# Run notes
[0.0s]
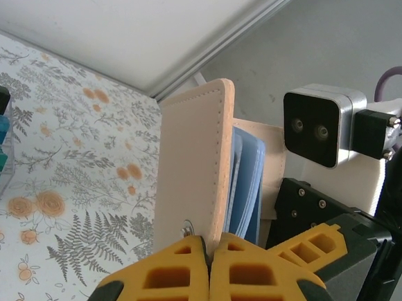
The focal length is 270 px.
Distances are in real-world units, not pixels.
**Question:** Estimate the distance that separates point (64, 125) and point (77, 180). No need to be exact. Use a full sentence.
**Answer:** The distance from point (64, 125) to point (77, 180) is 11 centimeters.

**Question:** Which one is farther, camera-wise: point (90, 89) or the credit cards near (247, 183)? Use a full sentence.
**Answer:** For point (90, 89) versus the credit cards near (247, 183), the deeper object is point (90, 89).

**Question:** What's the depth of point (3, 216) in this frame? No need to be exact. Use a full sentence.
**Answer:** From where the picture was taken, point (3, 216) is about 32 centimeters away.

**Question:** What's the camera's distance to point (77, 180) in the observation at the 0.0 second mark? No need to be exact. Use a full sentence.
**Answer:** From where the picture was taken, point (77, 180) in the observation at the 0.0 second mark is about 44 centimeters away.

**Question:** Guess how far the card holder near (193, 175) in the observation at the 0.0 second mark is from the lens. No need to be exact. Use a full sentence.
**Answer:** Measured from the camera, the card holder near (193, 175) in the observation at the 0.0 second mark is 10 centimeters away.

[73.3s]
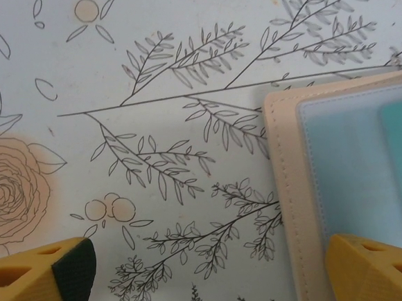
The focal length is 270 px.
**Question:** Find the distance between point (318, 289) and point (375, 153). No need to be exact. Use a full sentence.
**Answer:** The vector from point (318, 289) to point (375, 153) has a length of 5 centimeters.

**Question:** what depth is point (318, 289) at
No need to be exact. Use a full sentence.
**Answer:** In this image, the depth of point (318, 289) is roughly 10 centimeters.

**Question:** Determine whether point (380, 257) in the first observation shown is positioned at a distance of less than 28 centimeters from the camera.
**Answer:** Yes

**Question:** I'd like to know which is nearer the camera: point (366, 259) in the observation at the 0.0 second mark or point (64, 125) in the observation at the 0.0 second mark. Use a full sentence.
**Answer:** Comparing point (366, 259) in the observation at the 0.0 second mark and point (64, 125) in the observation at the 0.0 second mark, the smaller distance from the camera belongs to point (366, 259) in the observation at the 0.0 second mark.

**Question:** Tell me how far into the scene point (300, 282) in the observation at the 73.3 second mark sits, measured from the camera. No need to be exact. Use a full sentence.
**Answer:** The estimated depth of point (300, 282) in the observation at the 73.3 second mark from the camera is 10 centimeters.

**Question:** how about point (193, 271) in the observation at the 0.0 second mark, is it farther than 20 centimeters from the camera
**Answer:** No

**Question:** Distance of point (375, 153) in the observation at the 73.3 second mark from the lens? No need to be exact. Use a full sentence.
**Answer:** The range from the camera to point (375, 153) in the observation at the 73.3 second mark is 10 centimeters.

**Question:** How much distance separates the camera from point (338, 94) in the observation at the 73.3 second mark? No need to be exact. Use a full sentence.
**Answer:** Along the camera's viewing axis, point (338, 94) in the observation at the 73.3 second mark is 10 centimeters out.

